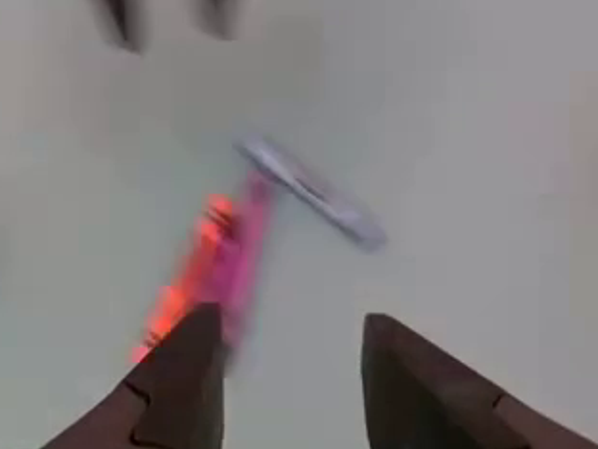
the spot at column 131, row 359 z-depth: 239 millimeters
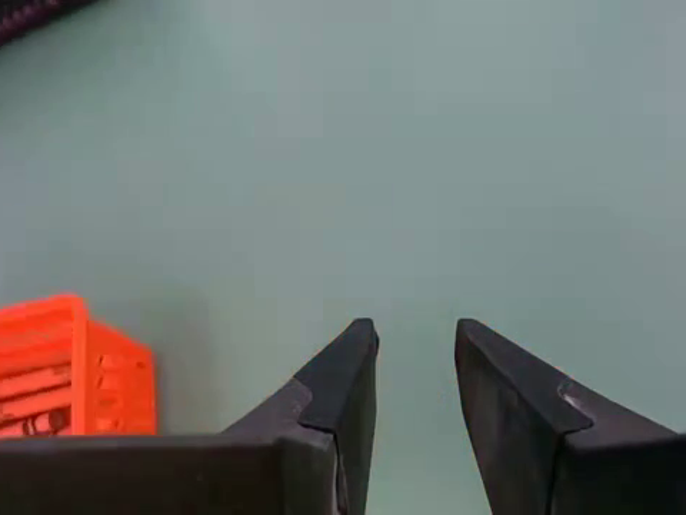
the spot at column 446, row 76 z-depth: 205 millimeters
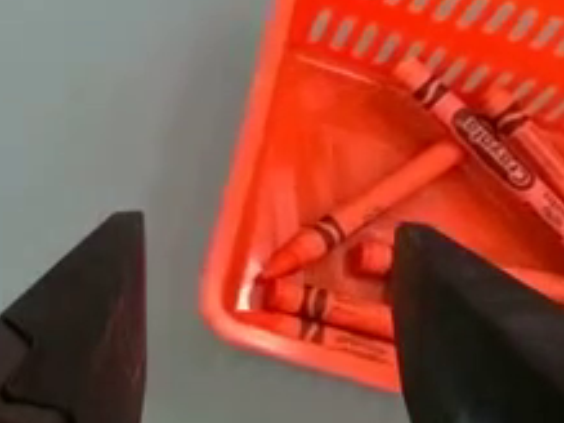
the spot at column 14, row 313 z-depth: 78 millimeters
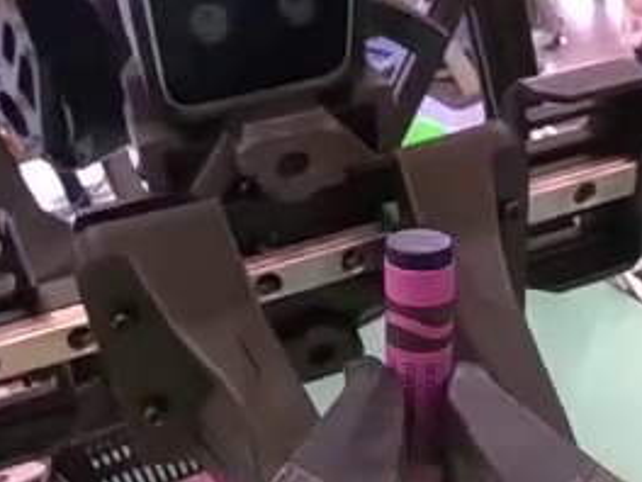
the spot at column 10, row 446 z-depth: 179 millimeters
